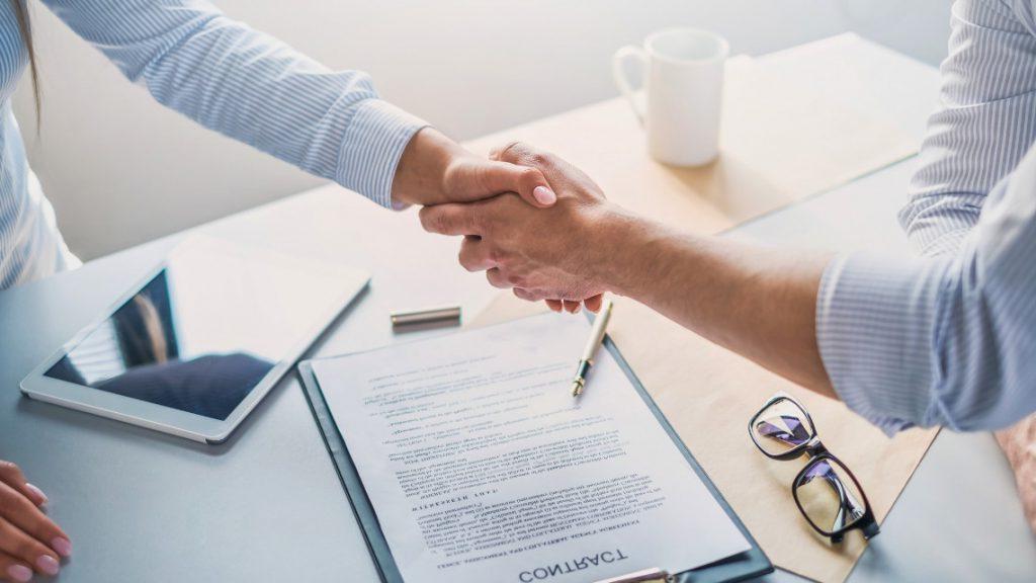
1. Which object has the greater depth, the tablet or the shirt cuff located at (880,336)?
The tablet.
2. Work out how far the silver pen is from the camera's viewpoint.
96.6 cm.
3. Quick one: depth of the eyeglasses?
87.3 cm.
